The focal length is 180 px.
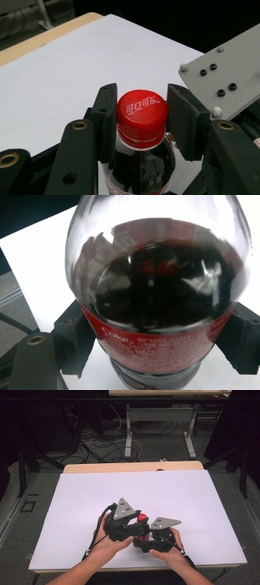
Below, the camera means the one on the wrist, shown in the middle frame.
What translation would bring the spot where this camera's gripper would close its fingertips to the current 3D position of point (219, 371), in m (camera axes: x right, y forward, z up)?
(0.072, 0.053, -0.069)

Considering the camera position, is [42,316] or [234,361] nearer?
[234,361]

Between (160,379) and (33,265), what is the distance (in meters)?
0.319

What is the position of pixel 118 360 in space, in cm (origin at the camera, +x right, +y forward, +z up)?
(-0.5, 7.6, -2.9)

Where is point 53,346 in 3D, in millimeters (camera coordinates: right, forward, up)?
(-28, 66, -20)

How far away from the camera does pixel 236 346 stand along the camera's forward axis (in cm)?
7.7

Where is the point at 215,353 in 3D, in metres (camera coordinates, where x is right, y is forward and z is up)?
(0.087, 0.175, -0.062)

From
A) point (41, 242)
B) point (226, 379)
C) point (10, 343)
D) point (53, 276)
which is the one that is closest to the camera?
point (226, 379)

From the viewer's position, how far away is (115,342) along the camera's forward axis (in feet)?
0.214

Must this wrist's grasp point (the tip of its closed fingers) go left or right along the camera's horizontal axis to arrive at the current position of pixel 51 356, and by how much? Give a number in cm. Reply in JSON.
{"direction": "left", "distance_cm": 4.0}

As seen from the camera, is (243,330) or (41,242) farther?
(41,242)

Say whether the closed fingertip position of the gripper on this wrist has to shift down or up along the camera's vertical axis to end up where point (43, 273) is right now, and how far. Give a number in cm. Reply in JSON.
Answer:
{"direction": "up", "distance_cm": 3.9}

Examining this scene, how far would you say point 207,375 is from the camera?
0.539 ft

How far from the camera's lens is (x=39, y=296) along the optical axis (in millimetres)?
272

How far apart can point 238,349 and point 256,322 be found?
0.015 meters

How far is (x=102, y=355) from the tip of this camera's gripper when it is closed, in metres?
0.113

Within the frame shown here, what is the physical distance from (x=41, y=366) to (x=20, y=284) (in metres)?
0.286

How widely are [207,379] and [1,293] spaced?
1.587m

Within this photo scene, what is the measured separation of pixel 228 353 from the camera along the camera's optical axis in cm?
8.3

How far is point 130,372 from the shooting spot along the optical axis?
0.259ft

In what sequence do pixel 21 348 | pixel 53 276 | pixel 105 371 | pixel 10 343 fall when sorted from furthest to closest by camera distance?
pixel 10 343 > pixel 53 276 > pixel 105 371 > pixel 21 348

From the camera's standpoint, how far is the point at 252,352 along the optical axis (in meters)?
0.073

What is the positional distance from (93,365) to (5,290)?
1.492m

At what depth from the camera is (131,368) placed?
7.5cm

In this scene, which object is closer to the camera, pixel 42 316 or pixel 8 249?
pixel 42 316

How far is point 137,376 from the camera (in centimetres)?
8.0
